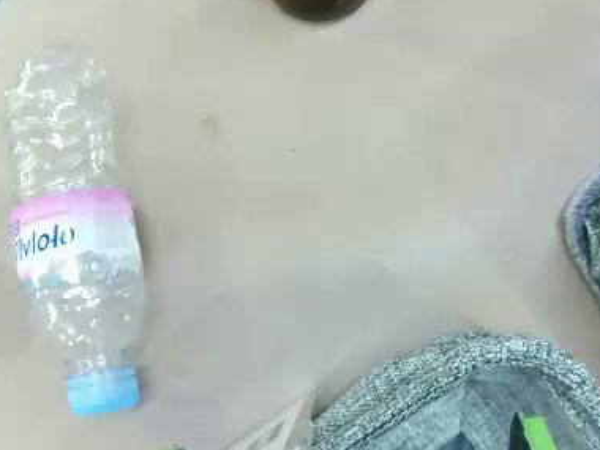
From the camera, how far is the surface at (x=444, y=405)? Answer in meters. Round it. 0.21
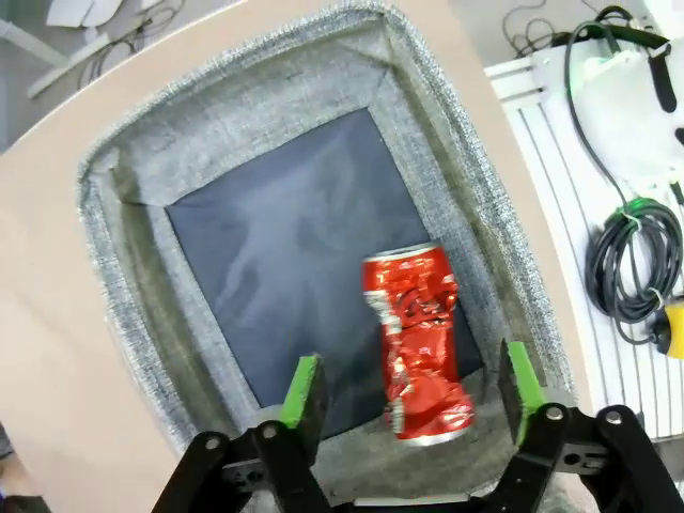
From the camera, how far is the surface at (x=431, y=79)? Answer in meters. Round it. 0.18
